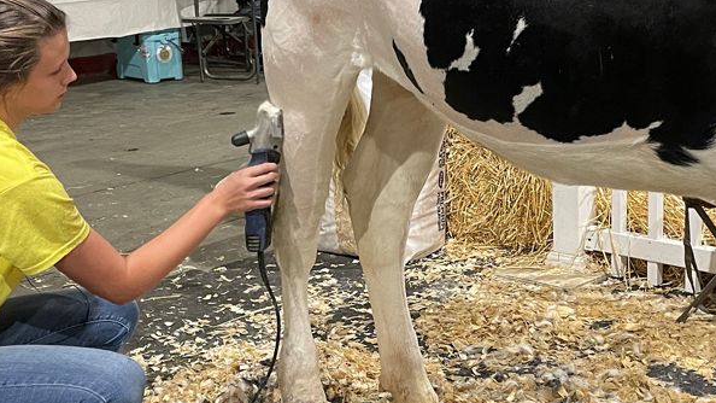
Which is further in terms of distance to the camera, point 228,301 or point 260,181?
point 228,301

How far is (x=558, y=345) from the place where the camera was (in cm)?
365

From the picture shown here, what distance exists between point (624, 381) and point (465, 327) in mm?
698

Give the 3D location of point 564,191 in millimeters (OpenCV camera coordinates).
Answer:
(803, -40, 4436)

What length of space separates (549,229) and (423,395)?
5.60ft

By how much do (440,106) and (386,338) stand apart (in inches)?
37.4

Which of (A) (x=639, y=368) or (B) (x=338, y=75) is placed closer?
(B) (x=338, y=75)

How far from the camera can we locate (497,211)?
4842mm

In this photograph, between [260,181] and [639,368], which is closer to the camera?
[260,181]

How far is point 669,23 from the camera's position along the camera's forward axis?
1.84 metres

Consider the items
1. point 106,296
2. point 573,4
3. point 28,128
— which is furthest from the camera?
point 28,128

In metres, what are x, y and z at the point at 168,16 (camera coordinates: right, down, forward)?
(-1.70, -1.67, 10.62)

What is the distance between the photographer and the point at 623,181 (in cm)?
222

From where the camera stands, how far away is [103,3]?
32.7ft

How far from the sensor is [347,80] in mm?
2856

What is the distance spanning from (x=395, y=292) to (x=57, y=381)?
3.38 ft

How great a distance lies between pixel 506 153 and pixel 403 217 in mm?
792

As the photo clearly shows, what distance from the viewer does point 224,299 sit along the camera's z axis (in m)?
4.41

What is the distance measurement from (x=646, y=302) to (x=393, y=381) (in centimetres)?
124

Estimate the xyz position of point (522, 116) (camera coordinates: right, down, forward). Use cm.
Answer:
(32, -16, 220)

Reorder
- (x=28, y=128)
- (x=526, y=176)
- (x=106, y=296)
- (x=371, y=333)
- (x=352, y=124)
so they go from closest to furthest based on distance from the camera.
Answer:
(x=106, y=296)
(x=352, y=124)
(x=371, y=333)
(x=526, y=176)
(x=28, y=128)

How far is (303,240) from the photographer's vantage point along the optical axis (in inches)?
123

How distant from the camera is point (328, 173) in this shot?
3.07m
